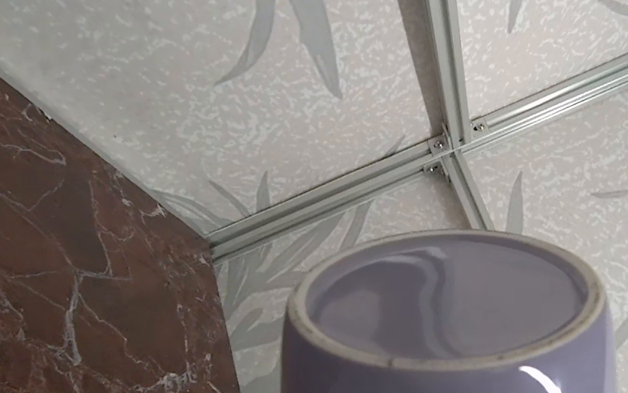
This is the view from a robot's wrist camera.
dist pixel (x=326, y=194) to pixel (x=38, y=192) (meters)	0.40
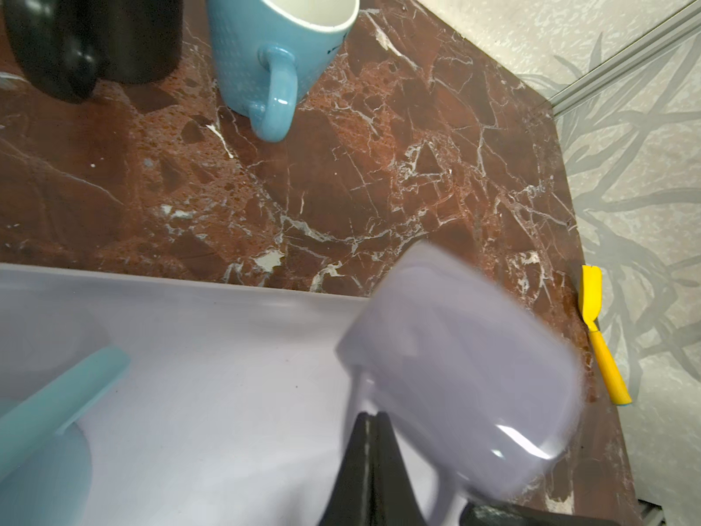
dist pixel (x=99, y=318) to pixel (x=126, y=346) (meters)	0.02
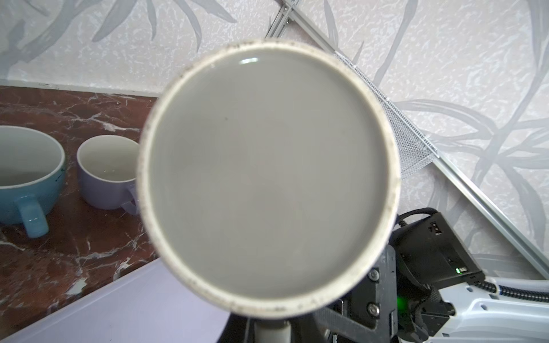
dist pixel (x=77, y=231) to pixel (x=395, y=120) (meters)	0.69
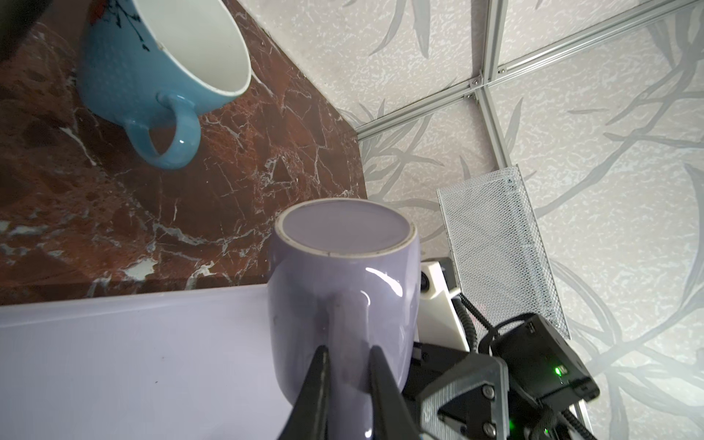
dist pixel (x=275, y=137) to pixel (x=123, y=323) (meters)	0.28
